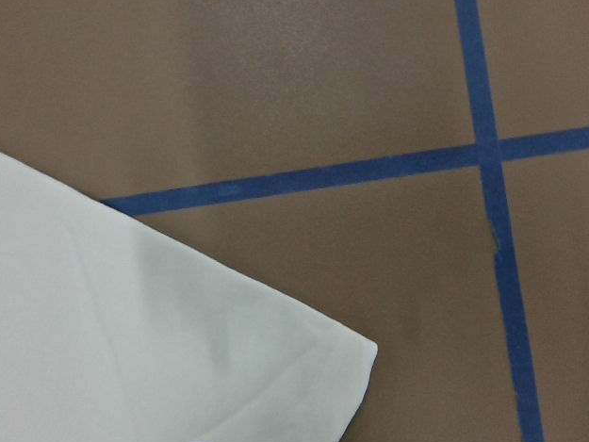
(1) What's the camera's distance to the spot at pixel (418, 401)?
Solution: 20.0 cm from the camera.
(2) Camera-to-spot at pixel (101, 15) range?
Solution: 21.4 cm or so.
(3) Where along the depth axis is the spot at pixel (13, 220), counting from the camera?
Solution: About 21.4 cm.
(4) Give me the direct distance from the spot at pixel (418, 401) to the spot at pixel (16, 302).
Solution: About 19.8 cm apart.
